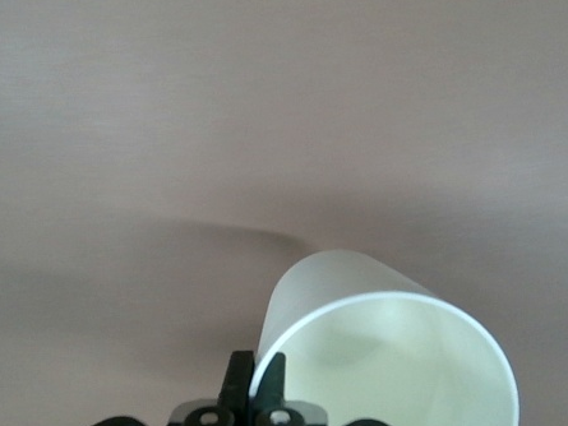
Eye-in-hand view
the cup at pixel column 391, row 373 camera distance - 19.7 centimeters.
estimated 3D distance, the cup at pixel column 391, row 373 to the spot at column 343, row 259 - 4.9 centimeters.
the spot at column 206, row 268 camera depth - 24.2 centimeters.
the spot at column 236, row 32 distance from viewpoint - 23.1 centimeters.
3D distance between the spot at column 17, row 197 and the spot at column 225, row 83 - 11.1 centimeters.
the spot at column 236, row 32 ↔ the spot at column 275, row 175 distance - 6.9 centimeters.
